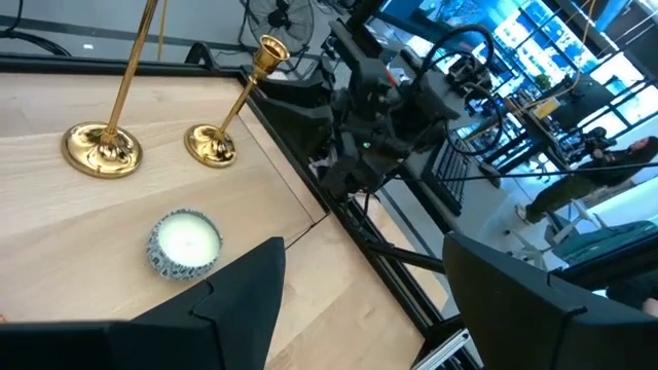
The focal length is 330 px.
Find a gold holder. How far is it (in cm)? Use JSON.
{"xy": [207, 139], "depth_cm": 40.9}
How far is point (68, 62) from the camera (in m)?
0.512
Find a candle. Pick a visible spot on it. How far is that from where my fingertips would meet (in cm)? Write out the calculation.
Where the fingertips would meet: at (362, 246), depth ≈ 11.0 cm
Candle: at (183, 248), depth ≈ 28.8 cm
Ahead = object depth - fingertip depth = 28.8 - 11.0 = 17.8 cm
Right of the fingertips ≈ -13.9 cm
Down from the fingertips ≈ 3.3 cm
Total distance = √(ahead² + right² + down²) = √(17.8² + (-13.9)² + 3.3²) = 22.8 cm
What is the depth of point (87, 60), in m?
0.536
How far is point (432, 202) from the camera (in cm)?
94.0
